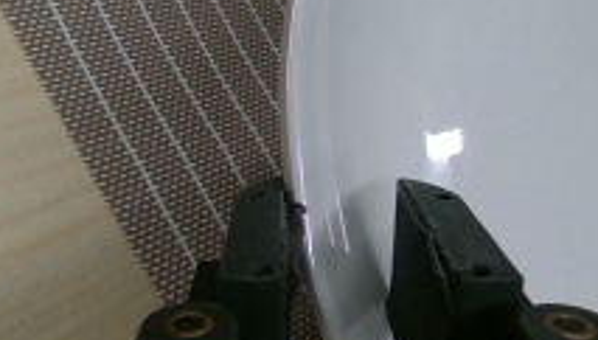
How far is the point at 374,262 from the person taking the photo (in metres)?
0.111

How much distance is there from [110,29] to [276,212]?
0.105 m

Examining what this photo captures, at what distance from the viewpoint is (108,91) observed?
0.164 metres

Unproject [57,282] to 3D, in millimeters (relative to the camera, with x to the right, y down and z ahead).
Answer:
(-54, 25, 135)

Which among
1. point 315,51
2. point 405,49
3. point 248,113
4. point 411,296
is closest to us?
point 411,296

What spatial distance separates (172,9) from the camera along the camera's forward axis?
0.188 meters

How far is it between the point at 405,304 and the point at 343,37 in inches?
2.32

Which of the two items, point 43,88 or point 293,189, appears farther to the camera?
point 43,88

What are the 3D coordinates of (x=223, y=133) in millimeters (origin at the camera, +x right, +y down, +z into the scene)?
(-22, -10, 177)

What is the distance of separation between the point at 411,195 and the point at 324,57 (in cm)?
3.6

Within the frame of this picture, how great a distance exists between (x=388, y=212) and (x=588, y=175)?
0.079 m

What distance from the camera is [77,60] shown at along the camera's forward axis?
163mm

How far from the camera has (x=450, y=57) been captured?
0.500 feet

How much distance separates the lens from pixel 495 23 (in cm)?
16.4

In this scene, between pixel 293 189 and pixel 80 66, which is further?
pixel 80 66

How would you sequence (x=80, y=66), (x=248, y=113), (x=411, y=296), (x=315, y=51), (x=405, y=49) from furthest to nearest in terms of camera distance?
(x=248, y=113)
(x=80, y=66)
(x=405, y=49)
(x=315, y=51)
(x=411, y=296)

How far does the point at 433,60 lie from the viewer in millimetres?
148

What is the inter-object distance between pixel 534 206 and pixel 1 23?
145mm

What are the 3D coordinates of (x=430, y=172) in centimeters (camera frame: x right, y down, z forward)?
(3.0, 0.1, 13.8)

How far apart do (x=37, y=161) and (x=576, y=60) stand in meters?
0.147

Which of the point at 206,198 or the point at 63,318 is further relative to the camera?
the point at 206,198

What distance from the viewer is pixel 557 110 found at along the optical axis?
6.64 inches

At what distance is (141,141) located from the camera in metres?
0.162
